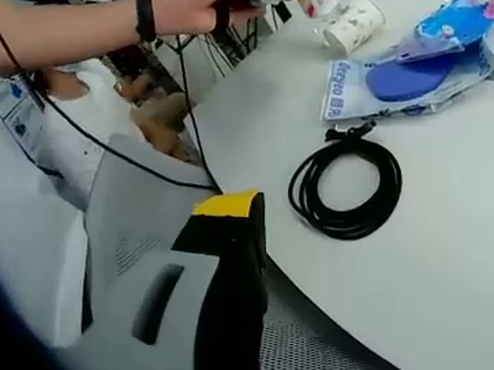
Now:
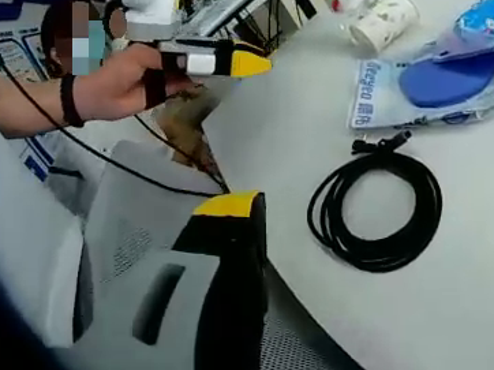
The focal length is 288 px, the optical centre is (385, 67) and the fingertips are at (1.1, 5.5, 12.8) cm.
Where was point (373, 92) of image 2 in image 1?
[343, 88]
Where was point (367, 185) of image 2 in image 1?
[339, 166]
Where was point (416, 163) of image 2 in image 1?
[381, 148]
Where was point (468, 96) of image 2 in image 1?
[425, 91]
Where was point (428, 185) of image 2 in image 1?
[390, 166]
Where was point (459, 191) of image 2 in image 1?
[418, 173]
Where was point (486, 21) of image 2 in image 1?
[443, 27]
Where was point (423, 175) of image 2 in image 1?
[386, 158]
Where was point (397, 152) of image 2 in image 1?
[364, 139]
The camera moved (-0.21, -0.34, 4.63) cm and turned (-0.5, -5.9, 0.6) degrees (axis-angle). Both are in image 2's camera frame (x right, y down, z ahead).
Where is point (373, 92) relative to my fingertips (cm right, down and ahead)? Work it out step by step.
In image 1: (343, 88)
Lens distortion: small
Without the rotation = (343, 88) rotated by (0.5, 5.9, -0.6) degrees = (373, 86)
Disparity in y = 86 - 92 = -6 px, too small to triangulate
Estimated depth ≈ 31.7 cm
Right of the camera = (x - centre x) * depth / focal length = (373 - 385) * 31.7 / 288 = -1.3 cm
Down from the camera = (y - centre y) * depth / focal length = (92 - 67) * 31.7 / 288 = 2.8 cm
Offset = (right, down, depth) - fingertips = (-1.3, 2.8, 31.7) - (1.1, 5.5, 12.8) = (-2.4, -2.7, 18.9) cm
Between the fingers? no
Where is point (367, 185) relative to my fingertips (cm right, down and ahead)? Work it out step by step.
In image 1: (339, 166)
Lens distortion: small
Without the rotation = (339, 166) rotated by (0.5, 5.9, -0.6) degrees = (370, 162)
Disparity in y = 162 - 185 = -23 px
Pixels from centre = 162 - 67 = 95 px
Depth = (focal length * move down - pixels from centre * move ahead) / disparity = (288 * (-0.34) - 95 * 4.63) / (-23) = (-97.92 - 439.85) / (-23) = -537.77 / (-23) = 23.4 cm
Right of the camera ≈ -1.6 cm
Down from the camera ≈ 10.2 cm
Offset = (right, down, depth) - fingertips = (-1.6, 10.2, 23.4) - (1.1, 5.5, 12.8) = (-2.7, 4.7, 10.6) cm
Between the fingers? no
